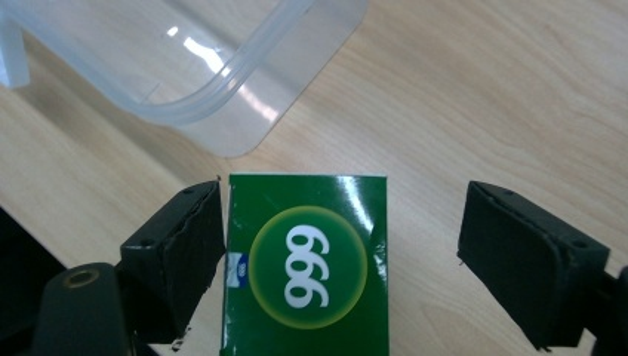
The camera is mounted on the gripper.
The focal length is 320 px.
- distance between the green box at (308, 263) and the point at (31, 186) (metres): 0.229
- the green box at (308, 263) camera range (metres): 0.144
- the point at (31, 186) camera depth (metres): 0.237
- distance the point at (590, 25) to the point at (482, 106) (metres): 0.105
- viewer distance to the point at (590, 25) (metres): 0.240
- d_depth(the point at (218, 48), the point at (559, 233)) (metres): 0.186
